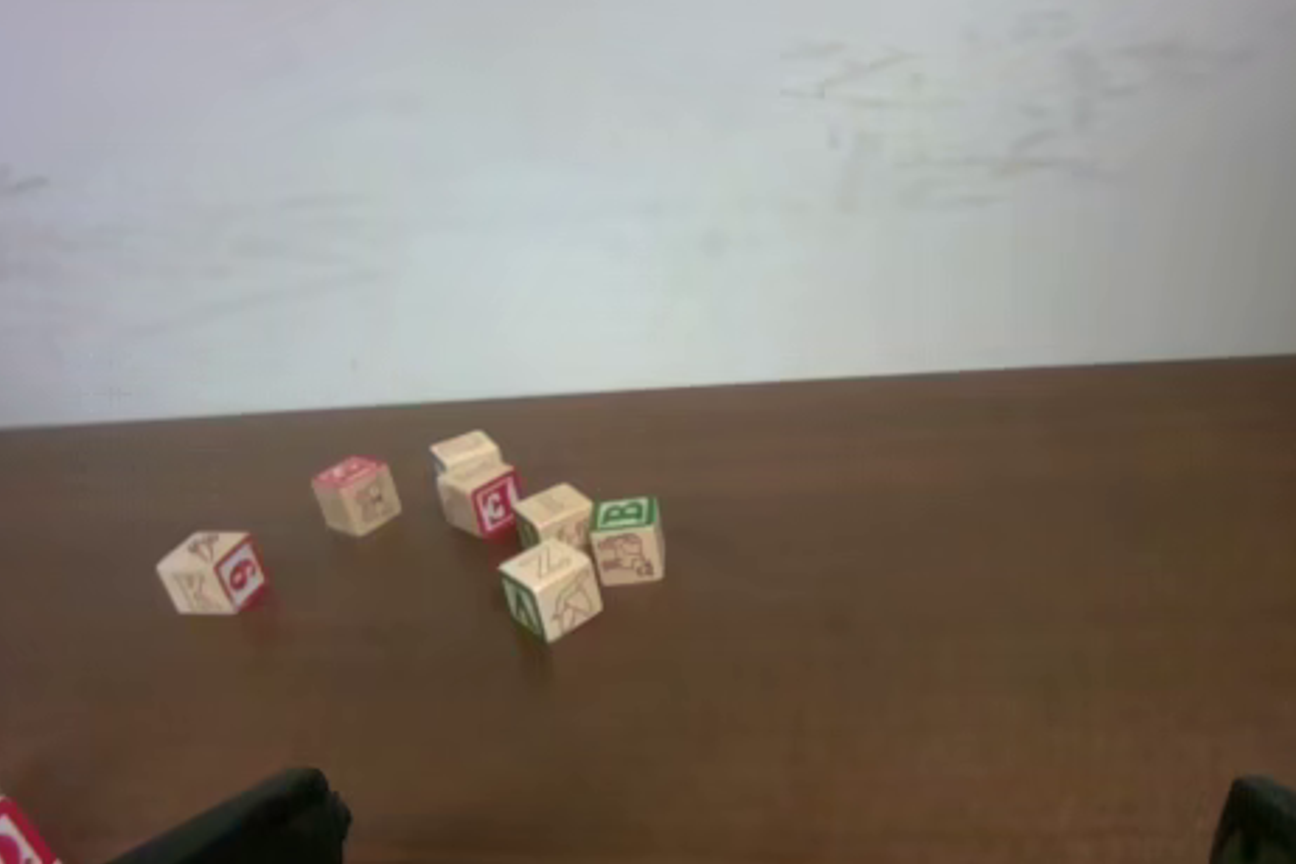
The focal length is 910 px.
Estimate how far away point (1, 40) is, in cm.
55.0
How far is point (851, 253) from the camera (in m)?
0.584
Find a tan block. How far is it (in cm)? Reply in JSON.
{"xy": [551, 584], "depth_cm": 39.1}
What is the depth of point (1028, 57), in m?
0.518
